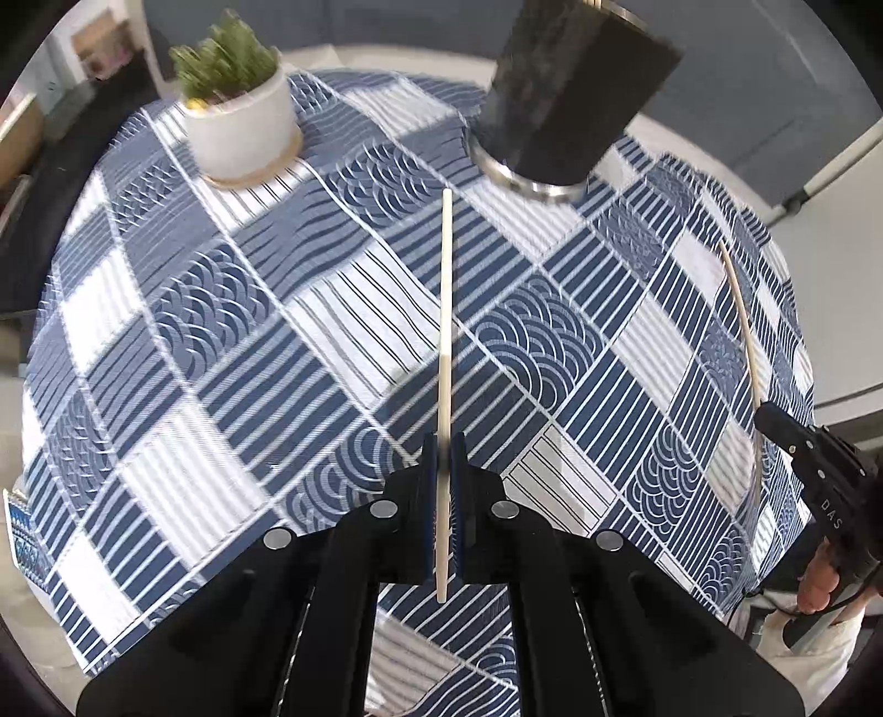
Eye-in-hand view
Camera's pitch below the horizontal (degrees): 71
